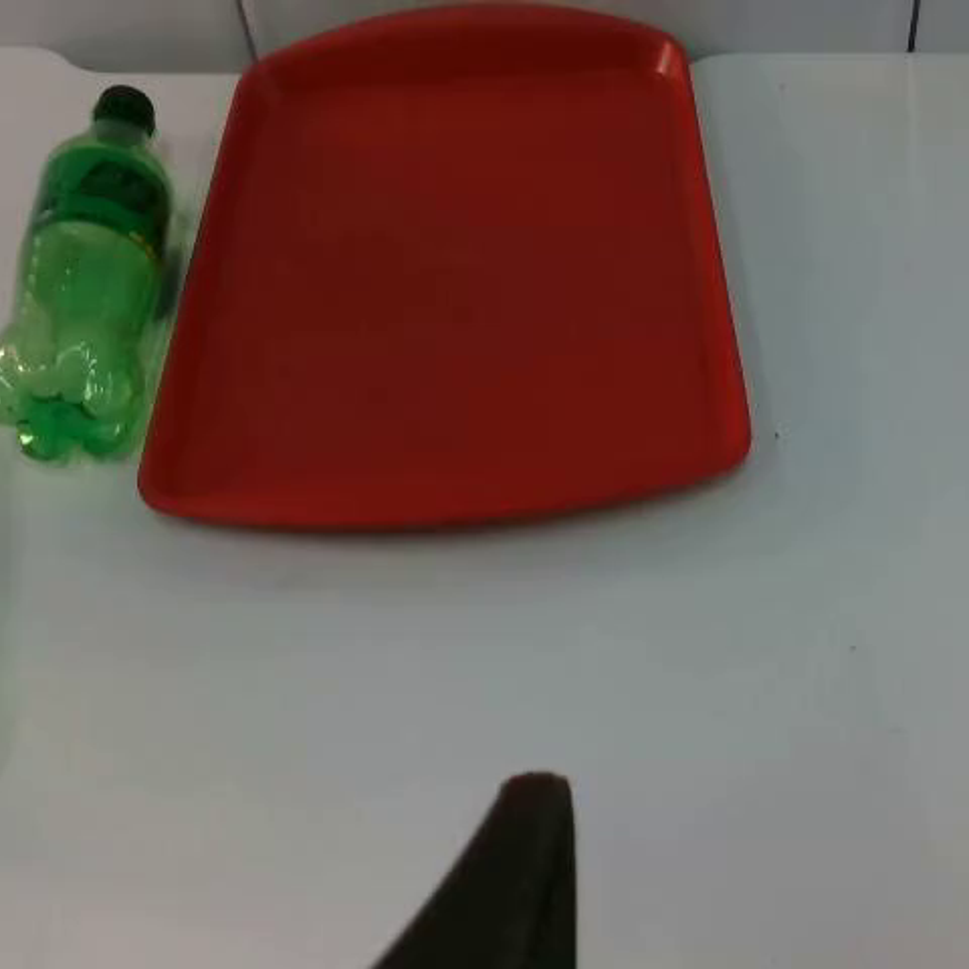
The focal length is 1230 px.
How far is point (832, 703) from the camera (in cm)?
44.1
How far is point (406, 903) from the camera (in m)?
0.40
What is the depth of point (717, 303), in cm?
57.3
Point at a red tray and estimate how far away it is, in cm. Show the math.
Position in the image: (451, 265)
Endpoints: (185, 285), (719, 246)
Size in the image = sqrt((719 - 185)**2 + (285 - 246)**2) = 535 px
Actual size ~ 25.5 cm
Distance = focal length * actual size / size in the image = 1230 * 25.5 / 535 = 58.6 cm
